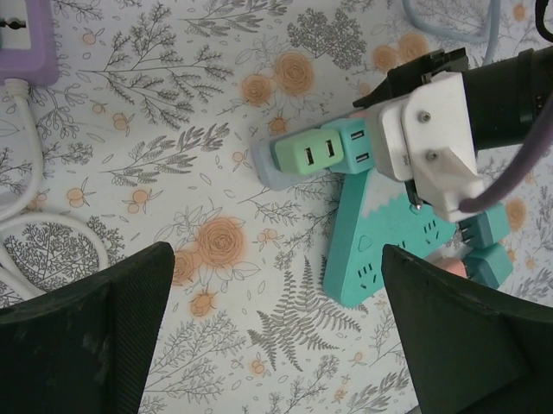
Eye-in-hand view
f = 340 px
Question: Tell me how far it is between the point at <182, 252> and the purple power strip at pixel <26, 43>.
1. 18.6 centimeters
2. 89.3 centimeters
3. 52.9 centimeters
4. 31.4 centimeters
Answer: 1

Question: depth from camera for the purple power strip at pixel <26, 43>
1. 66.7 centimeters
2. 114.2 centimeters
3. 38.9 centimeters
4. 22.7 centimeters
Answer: 4

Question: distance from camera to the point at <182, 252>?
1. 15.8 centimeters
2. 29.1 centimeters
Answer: 2

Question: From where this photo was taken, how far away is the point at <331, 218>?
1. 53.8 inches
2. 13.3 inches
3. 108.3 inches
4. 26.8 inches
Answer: 2

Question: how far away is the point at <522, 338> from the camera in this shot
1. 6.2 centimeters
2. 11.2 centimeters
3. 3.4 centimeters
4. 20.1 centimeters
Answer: 1

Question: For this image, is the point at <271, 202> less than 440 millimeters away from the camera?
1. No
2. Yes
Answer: 2

